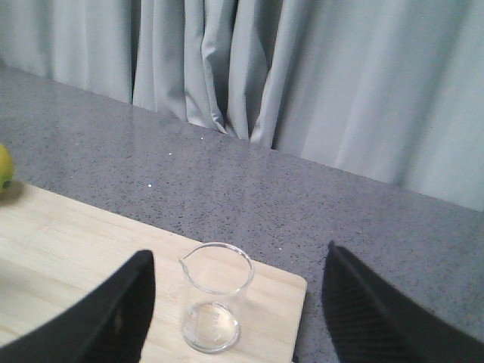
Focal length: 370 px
Relative to the end effector, the lemon falls on the left.
From where the picture was taken, the lemon is about 0.350 meters away.
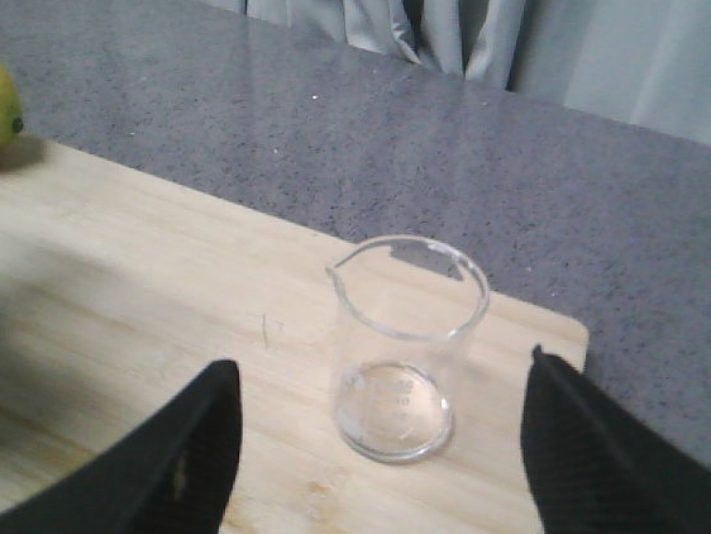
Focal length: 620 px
Relative to the end effector, the lemon falls on the left.
From where the picture was taken, the lemon is about 0.306 meters away.
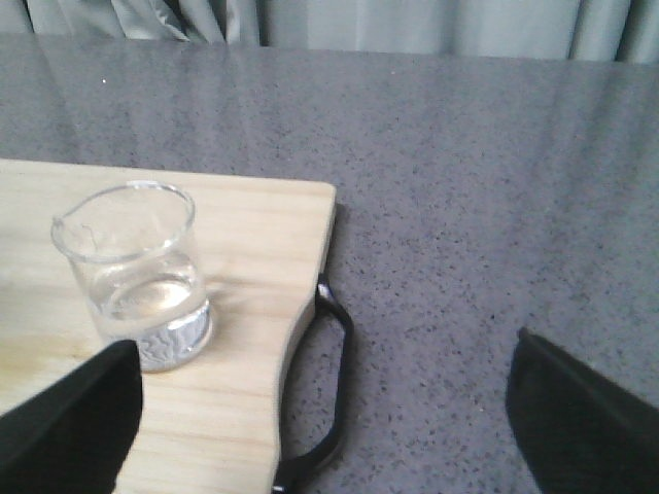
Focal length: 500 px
Relative to the end effector, the black loop handle falls on the left.
From where the picture was taken, the black loop handle is about 0.177 meters away.
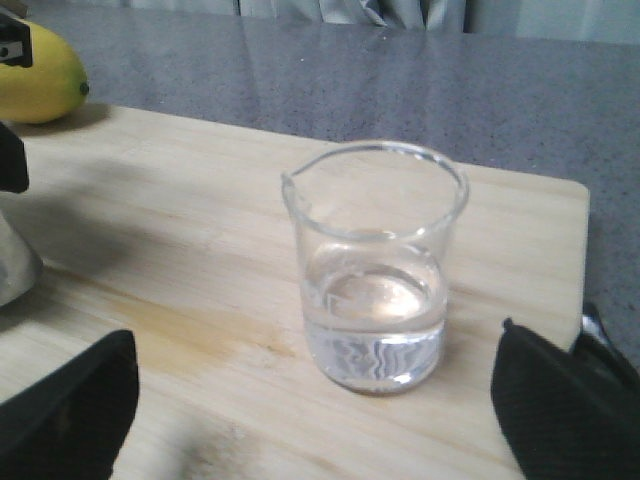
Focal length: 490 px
Relative to the end effector, the lemon falls on the left.
From where the picture was taken, the lemon is about 0.298 meters away.
